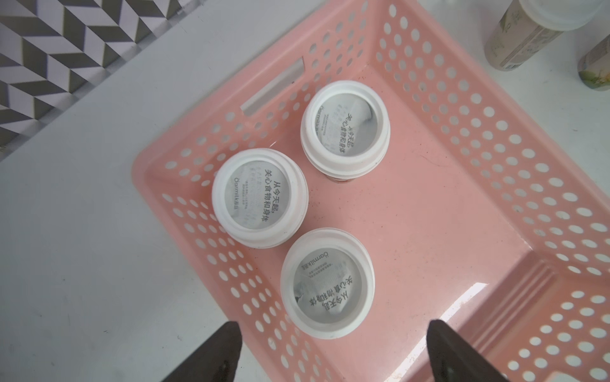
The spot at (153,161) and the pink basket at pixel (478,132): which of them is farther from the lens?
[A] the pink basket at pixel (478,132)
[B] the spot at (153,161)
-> [A]
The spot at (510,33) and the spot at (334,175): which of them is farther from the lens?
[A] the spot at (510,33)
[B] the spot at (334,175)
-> [A]
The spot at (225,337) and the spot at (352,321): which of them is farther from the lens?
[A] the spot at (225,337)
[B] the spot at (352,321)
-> [B]
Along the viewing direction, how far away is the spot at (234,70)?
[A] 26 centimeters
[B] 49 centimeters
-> [A]
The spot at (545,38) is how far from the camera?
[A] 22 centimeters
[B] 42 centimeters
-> [A]
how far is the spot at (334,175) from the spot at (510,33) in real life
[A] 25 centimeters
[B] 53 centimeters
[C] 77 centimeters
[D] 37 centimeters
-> [A]
